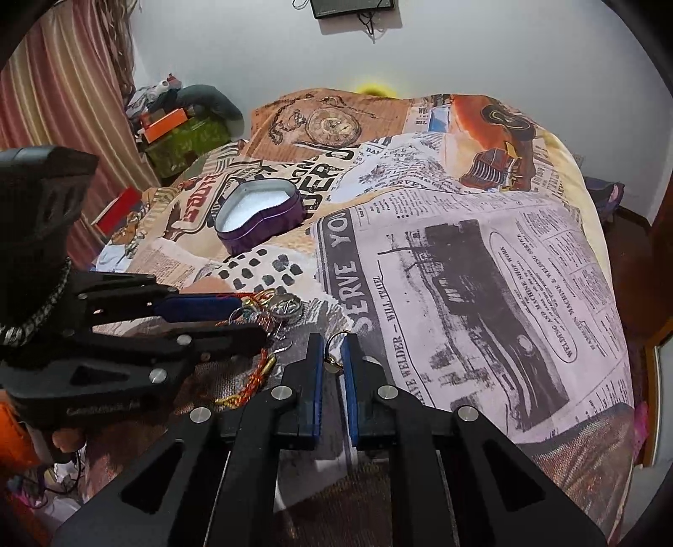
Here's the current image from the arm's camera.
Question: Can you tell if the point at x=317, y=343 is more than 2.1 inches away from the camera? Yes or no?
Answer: yes

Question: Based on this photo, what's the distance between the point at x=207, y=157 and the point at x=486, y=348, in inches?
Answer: 50.5

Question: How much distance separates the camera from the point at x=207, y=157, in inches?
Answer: 40.9

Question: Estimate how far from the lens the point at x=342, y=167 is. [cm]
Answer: 33.7

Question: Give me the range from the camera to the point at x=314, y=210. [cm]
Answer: 29.0

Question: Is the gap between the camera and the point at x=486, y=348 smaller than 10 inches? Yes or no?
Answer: yes

